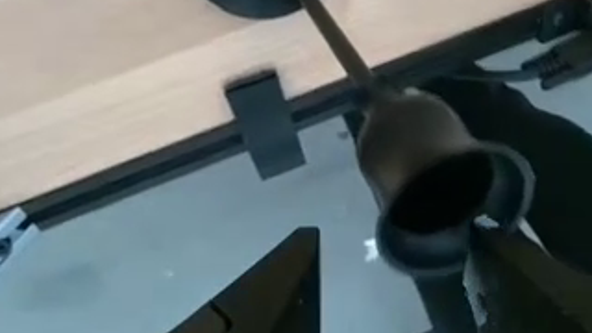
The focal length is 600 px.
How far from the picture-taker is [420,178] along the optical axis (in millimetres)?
115

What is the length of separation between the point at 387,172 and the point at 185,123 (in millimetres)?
191

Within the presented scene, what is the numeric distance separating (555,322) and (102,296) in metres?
1.566

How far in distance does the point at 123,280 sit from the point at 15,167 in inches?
50.41

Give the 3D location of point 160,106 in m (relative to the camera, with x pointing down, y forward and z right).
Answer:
(-0.028, 0.284, -0.063)

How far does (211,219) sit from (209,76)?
1.194m

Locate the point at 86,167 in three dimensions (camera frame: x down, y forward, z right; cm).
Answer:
(0.0, 29.5, -10.0)

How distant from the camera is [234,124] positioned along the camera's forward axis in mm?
301

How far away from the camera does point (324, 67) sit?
11.53 inches

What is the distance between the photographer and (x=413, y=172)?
0.112 meters

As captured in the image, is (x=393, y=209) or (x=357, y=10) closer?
(x=393, y=209)

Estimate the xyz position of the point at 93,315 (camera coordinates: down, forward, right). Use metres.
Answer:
(0.374, 1.555, -0.507)

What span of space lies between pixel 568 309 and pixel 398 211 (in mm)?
50

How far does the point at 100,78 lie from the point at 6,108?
0.137 feet

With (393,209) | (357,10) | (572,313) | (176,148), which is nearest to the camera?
(572,313)

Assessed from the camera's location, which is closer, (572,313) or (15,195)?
(572,313)

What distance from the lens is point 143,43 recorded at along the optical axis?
0.262m

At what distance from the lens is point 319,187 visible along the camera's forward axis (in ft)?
4.844

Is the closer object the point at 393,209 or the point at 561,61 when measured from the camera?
the point at 393,209

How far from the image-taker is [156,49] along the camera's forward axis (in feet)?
0.869

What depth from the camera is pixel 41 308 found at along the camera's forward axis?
1493mm

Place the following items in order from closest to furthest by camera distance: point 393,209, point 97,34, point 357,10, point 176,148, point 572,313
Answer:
point 572,313 < point 393,209 < point 97,34 < point 357,10 < point 176,148

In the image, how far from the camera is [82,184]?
0.301m
